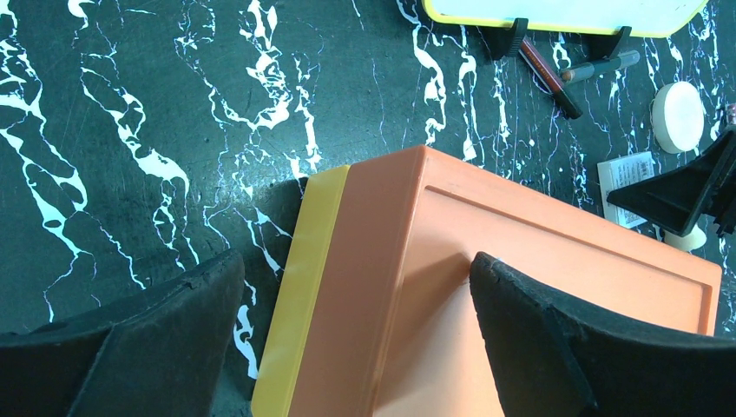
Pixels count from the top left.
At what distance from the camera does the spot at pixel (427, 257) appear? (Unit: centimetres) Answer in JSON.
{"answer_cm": 13.8}
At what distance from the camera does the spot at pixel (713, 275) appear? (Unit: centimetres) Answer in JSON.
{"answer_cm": 22.6}
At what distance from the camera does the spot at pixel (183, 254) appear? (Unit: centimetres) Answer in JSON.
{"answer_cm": 23.8}
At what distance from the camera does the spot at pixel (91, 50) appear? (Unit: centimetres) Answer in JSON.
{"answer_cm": 21.6}
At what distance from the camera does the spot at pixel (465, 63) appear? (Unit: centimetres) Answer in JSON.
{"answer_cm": 33.1}
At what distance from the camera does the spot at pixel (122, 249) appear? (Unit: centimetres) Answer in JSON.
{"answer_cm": 22.3}
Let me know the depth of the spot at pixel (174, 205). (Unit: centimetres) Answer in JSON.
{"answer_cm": 23.5}
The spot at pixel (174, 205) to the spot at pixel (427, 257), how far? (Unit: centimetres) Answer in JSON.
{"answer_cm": 17.3}
